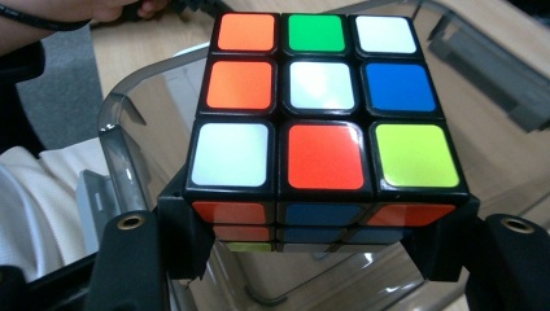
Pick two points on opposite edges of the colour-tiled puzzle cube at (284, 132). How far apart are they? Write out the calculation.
Real size ≈ 6.0 cm
Opposite edges: (193, 132), (448, 132)
Size in pixels = 448 - 193 = 255 px
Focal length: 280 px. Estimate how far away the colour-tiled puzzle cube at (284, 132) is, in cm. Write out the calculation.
Distance = focal length · real size / size in pixels = 280 · 6.0 / 255 = 6.6 cm
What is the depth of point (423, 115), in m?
0.068
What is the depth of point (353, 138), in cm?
6.6
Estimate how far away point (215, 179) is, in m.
0.061
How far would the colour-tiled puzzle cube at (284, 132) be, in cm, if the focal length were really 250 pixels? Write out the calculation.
Distance = focal length · real size / size in pixels = 250 · 6.0 / 255 = 5.9 cm
